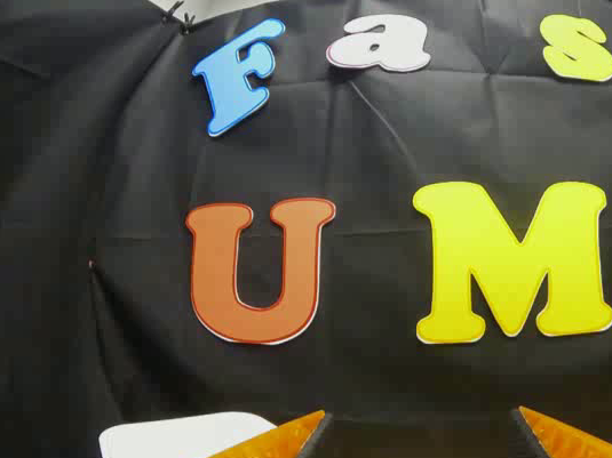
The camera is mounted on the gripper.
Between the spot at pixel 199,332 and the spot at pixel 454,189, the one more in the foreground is the spot at pixel 454,189.
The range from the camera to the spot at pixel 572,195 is forty-nine centimetres.
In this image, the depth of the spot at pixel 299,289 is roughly sixty-two centimetres.
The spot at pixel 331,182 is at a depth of sixty-six centimetres.
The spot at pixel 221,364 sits sixty-four centimetres from the camera.
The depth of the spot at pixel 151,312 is seventy-one centimetres.
